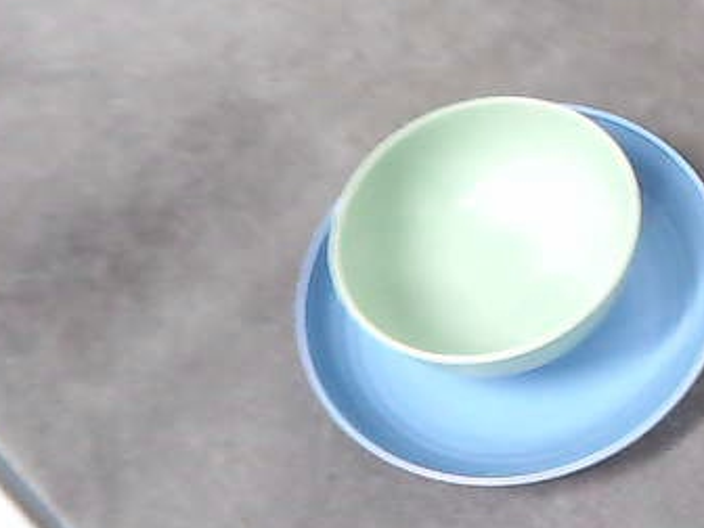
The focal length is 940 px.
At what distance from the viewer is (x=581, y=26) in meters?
0.520

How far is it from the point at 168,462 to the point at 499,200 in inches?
8.02

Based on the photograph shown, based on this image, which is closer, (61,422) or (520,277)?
(520,277)

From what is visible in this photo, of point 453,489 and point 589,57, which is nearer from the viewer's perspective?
point 453,489

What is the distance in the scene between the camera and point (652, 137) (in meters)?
0.432

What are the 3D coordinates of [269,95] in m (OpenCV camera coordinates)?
(-0.047, -0.097, 0.570)

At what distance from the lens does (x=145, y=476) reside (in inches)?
18.18

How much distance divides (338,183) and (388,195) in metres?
0.075

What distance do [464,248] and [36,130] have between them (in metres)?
0.302

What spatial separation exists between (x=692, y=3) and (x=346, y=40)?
0.197 metres

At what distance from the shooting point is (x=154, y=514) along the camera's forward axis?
17.68 inches

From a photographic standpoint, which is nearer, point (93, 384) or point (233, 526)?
point (233, 526)

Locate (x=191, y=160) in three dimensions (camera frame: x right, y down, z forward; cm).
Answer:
(-9.0, -5.8, 56.3)

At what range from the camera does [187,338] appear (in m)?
0.497

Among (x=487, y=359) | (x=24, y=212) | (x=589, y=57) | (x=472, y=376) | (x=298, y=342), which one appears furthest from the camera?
(x=24, y=212)

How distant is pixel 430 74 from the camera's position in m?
0.538

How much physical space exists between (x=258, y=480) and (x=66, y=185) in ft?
0.782

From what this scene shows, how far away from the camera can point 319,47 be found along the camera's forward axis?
57.7 cm

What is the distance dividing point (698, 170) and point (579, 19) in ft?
0.402

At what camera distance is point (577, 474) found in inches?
15.29

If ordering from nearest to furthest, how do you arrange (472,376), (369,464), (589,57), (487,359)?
(487,359) → (472,376) → (369,464) → (589,57)

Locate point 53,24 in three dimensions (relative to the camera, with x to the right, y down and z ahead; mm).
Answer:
(-193, -155, 665)

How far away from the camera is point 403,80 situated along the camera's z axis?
0.543 m
